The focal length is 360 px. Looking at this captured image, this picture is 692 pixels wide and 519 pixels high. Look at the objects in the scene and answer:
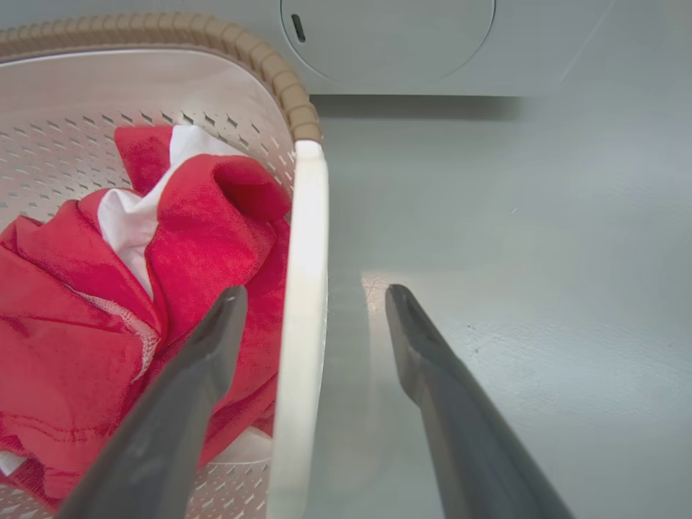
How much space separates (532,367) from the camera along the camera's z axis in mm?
235

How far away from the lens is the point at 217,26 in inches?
5.50

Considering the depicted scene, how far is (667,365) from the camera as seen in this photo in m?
0.22

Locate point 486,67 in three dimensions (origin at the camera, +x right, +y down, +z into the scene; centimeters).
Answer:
(8.9, -12.2, 23.8)

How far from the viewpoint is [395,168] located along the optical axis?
0.29 meters

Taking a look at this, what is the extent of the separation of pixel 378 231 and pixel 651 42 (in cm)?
26.4

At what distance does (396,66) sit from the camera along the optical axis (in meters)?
0.24

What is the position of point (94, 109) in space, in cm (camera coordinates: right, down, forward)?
(-13.3, -7.9, 18.3)

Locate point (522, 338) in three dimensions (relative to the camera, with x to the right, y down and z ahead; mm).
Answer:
(119, 53, 241)

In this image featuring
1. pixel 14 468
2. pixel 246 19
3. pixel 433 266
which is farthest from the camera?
pixel 433 266

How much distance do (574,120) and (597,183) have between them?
0.05 meters

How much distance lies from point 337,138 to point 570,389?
0.826ft

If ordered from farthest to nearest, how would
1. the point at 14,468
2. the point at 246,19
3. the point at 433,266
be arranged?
the point at 433,266 > the point at 246,19 > the point at 14,468

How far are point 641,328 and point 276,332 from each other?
0.772 ft

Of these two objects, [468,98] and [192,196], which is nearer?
[192,196]

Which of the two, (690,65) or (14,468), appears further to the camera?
(690,65)

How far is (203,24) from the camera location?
0.464 ft

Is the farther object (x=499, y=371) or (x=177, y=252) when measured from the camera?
(x=499, y=371)

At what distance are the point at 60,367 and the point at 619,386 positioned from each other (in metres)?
0.31

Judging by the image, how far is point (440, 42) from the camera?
0.22m

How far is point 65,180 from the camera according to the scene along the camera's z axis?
219 millimetres

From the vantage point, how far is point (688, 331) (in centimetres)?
22.8

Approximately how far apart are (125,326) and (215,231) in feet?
0.21
